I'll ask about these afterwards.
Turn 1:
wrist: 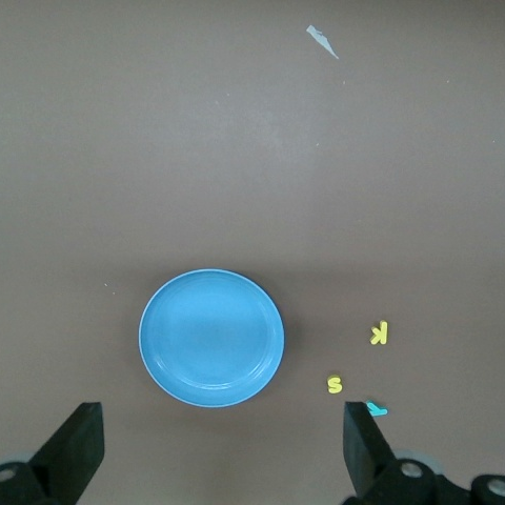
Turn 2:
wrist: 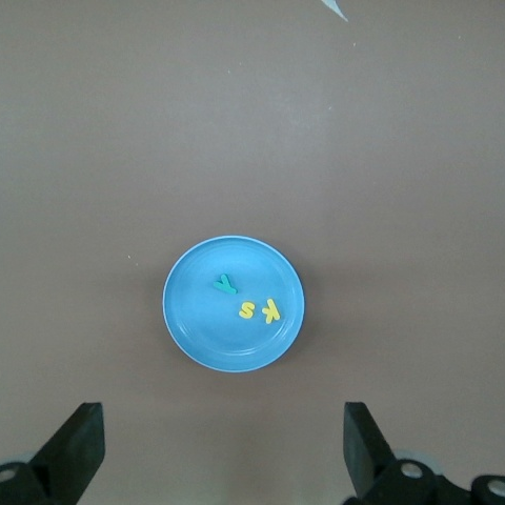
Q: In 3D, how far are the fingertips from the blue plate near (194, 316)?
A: 435 millimetres.
